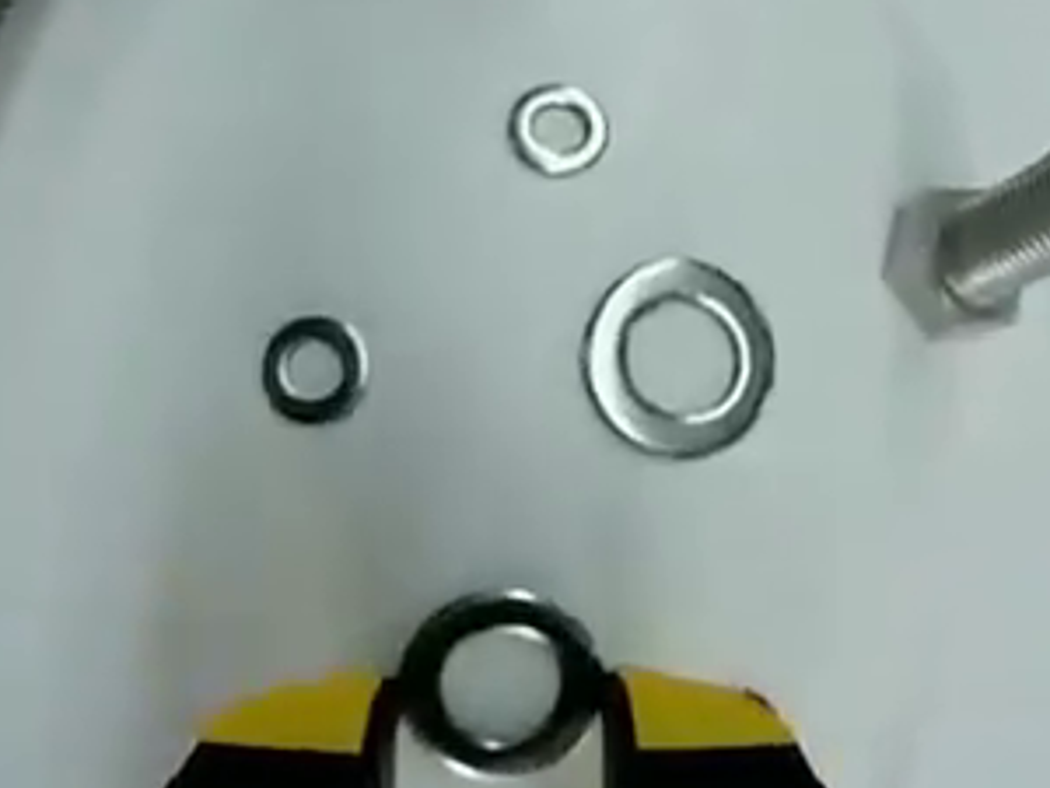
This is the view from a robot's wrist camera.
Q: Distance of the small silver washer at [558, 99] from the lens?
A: 14.3 centimeters
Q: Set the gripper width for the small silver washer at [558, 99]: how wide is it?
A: 1.9 centimeters
